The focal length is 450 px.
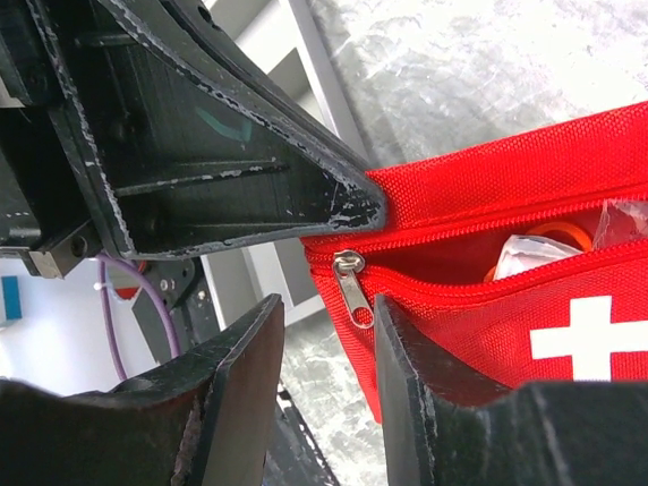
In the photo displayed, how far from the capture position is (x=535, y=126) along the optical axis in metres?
0.21

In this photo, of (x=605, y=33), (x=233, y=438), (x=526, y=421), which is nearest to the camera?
(x=526, y=421)

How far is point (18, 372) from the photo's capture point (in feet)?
2.16

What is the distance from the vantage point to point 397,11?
0.855 ft

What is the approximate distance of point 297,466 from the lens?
1.007 feet

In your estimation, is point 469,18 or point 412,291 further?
point 469,18

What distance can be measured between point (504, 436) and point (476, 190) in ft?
0.35

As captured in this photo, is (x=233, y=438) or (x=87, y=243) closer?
(x=233, y=438)

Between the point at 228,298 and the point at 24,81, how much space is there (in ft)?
0.74

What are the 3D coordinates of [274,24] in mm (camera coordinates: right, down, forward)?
(-36, -158, 325)

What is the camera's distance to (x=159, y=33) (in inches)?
4.42

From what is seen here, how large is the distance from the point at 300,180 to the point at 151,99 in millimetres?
48

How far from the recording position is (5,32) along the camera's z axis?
10.2cm

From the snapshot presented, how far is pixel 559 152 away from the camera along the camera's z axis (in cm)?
12.7

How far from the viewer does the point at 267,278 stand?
329mm

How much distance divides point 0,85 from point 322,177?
82 mm

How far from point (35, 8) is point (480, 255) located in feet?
0.46

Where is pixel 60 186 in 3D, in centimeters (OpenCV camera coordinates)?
(-7.4, -1.6, 12.9)

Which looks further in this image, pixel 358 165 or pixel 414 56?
pixel 414 56

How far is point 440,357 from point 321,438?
23.3cm

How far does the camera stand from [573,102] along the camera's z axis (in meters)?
0.20

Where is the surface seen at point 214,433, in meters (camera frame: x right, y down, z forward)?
(-0.018, 0.031, 0.073)

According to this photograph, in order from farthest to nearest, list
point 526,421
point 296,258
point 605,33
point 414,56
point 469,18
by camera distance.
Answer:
1. point 296,258
2. point 414,56
3. point 469,18
4. point 605,33
5. point 526,421
